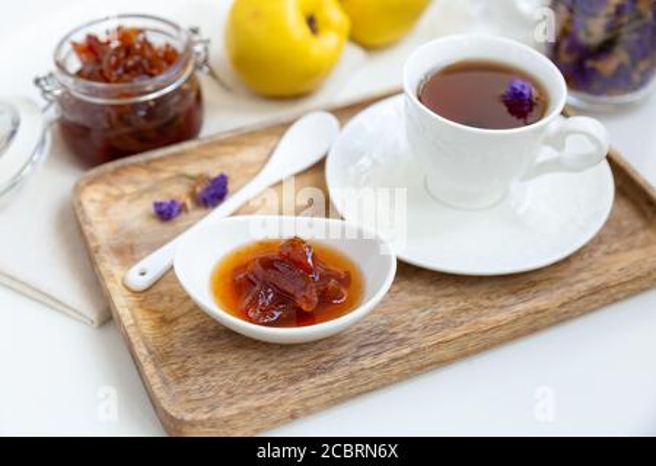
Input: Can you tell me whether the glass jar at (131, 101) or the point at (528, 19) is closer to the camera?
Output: Looks like the glass jar at (131, 101).
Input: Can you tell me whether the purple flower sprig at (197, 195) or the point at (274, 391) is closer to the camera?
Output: Looks like the point at (274, 391).
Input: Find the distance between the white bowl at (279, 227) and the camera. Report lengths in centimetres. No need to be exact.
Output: 64 centimetres.
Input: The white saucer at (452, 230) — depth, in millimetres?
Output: Depth: 661 millimetres.
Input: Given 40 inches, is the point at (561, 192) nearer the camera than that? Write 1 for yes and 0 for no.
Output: 1
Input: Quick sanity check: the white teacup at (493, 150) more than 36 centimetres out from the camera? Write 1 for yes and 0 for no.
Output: 1
